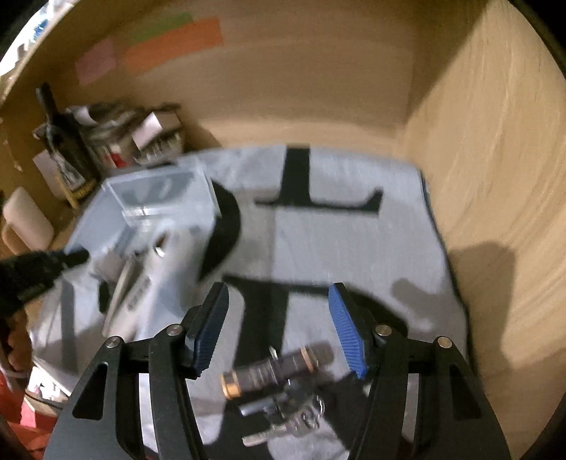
distance camera pixel 224,235

That's 255mm.

Looking at this photo, what's the depth of pixel 437,276?

Somewhere near 192mm.

Could you estimate how far the mat at 354,241 is from the camera?

The camera is 238mm from the mat at 354,241.

Camera-to-bin at 149,212 range?

Roughly 275mm.

Given pixel 293,394 and pixel 299,282, return the one closer to the camera.

Pixel 293,394.

Please determine how far apart the bin at 149,212 and the mat at 354,241 are.

Roughly 277mm in a straight line.

Checking: how far is pixel 197,115 from my camera right now?

The camera is 357mm from pixel 197,115.

